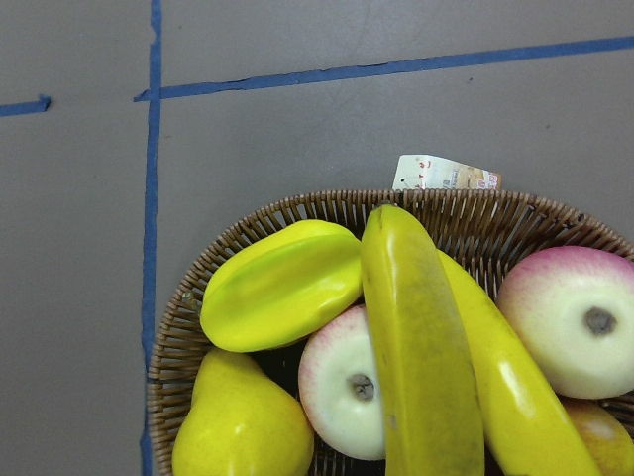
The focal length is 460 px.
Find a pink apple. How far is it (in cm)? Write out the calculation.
Pixel: (340, 392)
Opposite edges: (327, 323), (350, 456)
Span in pixels = sqrt((350 - 327)^2 + (456 - 323)^2) = 135 px
True span ≈ 6.5 cm
Distance = focal length * true span / span in pixels = 460 * 6.5 / 135 = 22.1 cm
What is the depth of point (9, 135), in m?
0.364
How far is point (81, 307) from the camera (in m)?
0.329
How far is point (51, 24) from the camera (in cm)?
38.2
